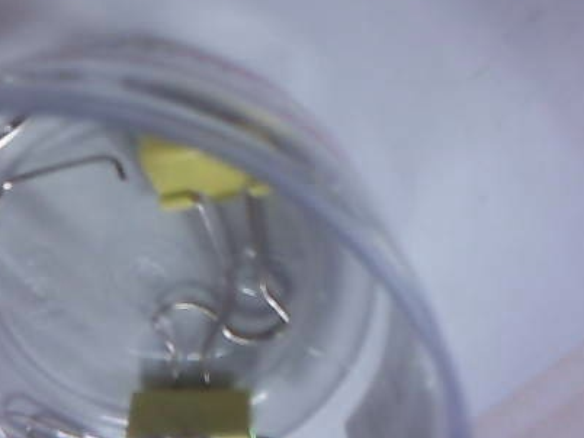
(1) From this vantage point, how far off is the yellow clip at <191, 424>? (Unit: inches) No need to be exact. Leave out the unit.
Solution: 6
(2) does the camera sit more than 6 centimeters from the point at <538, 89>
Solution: yes
